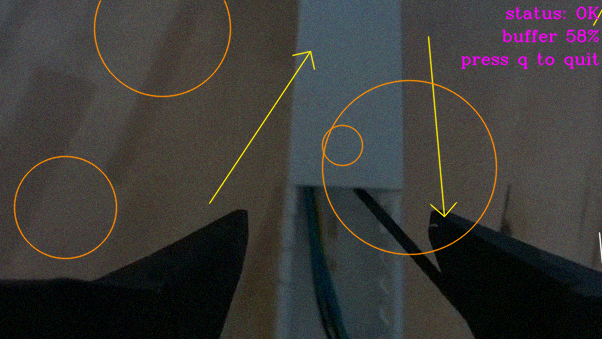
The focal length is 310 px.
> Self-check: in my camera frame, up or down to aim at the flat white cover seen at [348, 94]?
Up from the camera's view.
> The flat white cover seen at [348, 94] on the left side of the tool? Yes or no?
no
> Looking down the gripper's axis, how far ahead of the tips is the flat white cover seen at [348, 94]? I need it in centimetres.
4.8 cm more.
